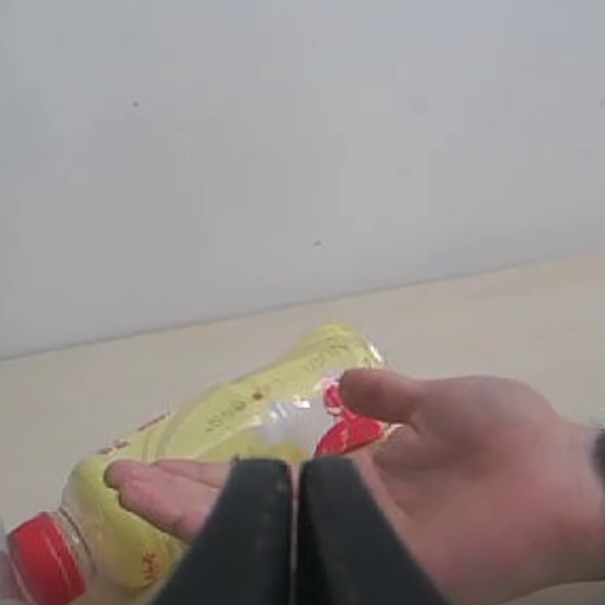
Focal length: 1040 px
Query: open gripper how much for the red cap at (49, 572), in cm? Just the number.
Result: 2.4
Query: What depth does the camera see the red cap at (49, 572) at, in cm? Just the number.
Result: 45.8
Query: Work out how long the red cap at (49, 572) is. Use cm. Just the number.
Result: 3.9
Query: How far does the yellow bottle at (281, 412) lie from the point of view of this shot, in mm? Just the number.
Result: 502
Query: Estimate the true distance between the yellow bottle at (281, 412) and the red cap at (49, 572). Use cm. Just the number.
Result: 12.6
